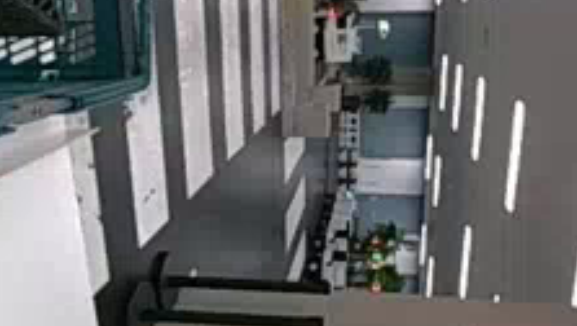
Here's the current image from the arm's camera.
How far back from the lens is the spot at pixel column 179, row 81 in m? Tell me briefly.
Depth: 3.17 m.
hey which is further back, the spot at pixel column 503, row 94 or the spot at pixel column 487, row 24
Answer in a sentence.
The spot at pixel column 487, row 24 is the more distant one.
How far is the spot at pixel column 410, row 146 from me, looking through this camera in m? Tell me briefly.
Roughly 13.99 m from the viewpoint.
